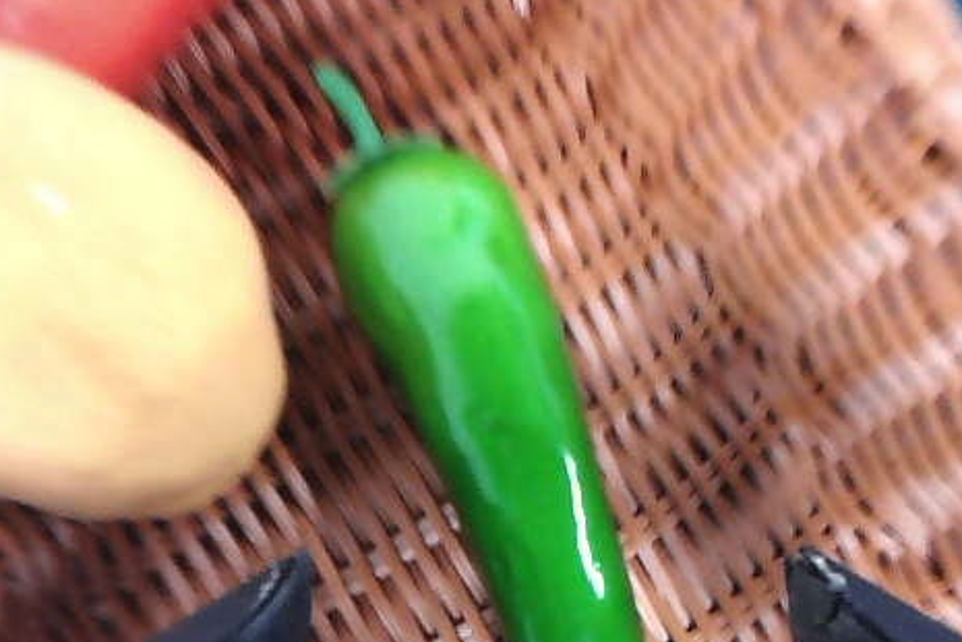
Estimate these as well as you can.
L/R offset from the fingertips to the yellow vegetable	left 2.6 in
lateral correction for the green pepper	left 0.3 in
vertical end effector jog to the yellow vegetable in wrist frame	up 1.6 in
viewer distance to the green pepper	6.0 in
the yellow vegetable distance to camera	4.9 in
